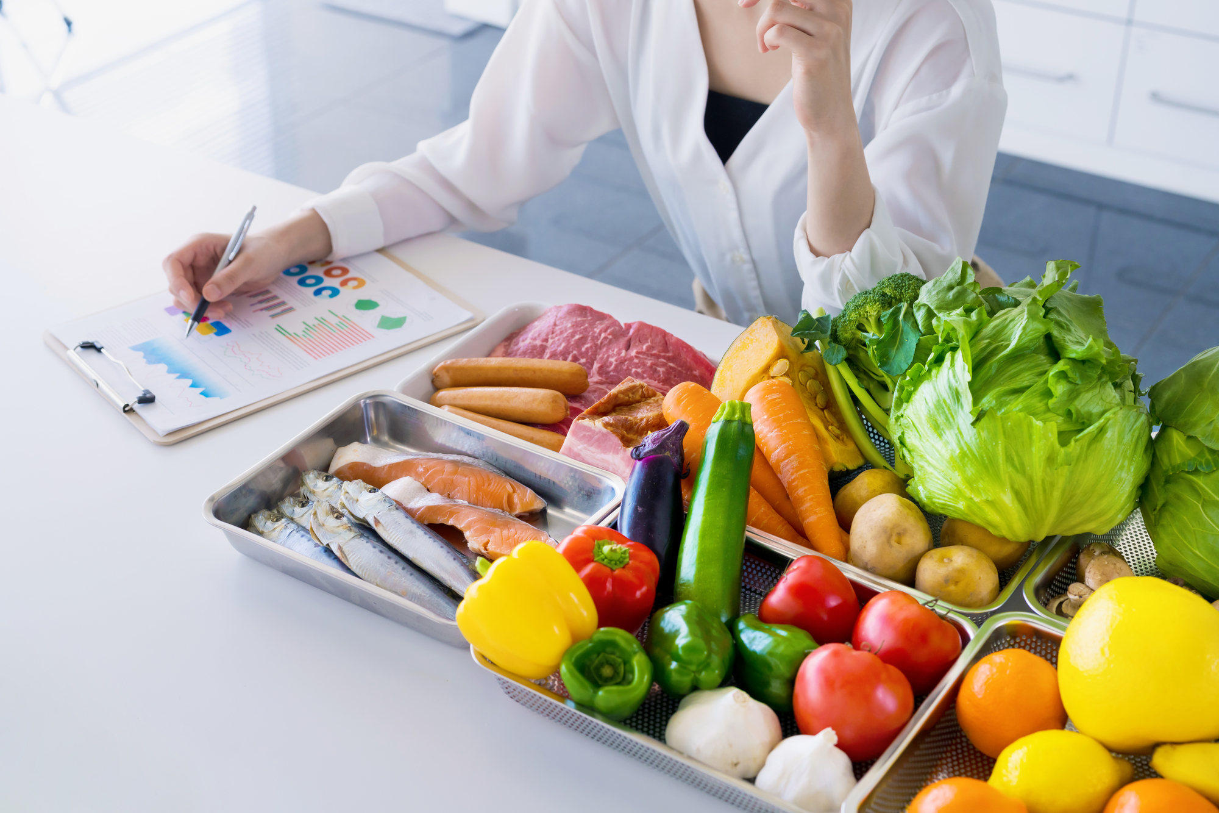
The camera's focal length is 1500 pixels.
Of the perforated metal basket seen at 942,730 and the stainless steel tray seen at 405,435, which lies nearer to the camera? The perforated metal basket
Distance, the clipboard seen at 273,399 to the marbled red meat seen at 606,352? 25 cm
need distance the perforated metal basket seen at 942,730 to the stainless steel tray seen at 405,435 44 cm
How long is the clipboard from one end to the other? 28 cm
What size is the stainless steel tray seen at 405,435 along its longest edge? 28 cm
